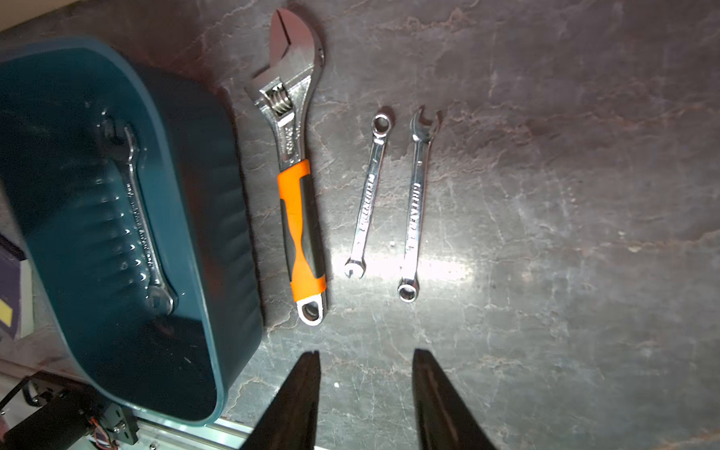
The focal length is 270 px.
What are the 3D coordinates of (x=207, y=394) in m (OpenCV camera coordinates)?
(-0.122, 0.126, 0.222)

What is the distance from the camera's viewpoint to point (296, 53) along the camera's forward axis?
0.16 metres

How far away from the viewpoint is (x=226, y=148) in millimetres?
186

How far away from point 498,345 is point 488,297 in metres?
0.04

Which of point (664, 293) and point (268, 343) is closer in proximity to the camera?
point (664, 293)

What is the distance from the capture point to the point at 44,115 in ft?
0.67

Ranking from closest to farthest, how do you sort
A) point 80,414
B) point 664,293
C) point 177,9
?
point 664,293 < point 177,9 < point 80,414

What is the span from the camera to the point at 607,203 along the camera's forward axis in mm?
144

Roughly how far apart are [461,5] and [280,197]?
0.16 meters

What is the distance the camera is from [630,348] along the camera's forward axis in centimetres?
16.3

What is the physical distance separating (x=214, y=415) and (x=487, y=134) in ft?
0.82

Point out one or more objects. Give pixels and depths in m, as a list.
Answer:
- orange-handled adjustable wrench (298,178): 0.180 m

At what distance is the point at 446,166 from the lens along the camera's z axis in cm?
16.3

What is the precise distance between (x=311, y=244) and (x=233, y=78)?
0.12m

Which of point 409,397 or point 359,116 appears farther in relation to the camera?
point 409,397

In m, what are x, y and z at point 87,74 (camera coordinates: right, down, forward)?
(-0.187, -0.096, 0.183)

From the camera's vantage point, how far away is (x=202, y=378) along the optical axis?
241 millimetres

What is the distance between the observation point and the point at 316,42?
0.15 meters
